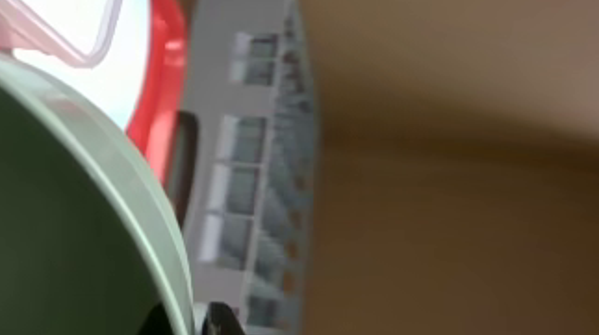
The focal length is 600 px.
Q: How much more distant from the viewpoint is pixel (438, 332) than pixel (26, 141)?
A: 1048 mm
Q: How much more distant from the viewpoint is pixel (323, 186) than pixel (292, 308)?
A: 171 mm
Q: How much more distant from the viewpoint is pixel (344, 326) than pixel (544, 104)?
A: 184 mm
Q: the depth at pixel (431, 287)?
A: 1189 mm
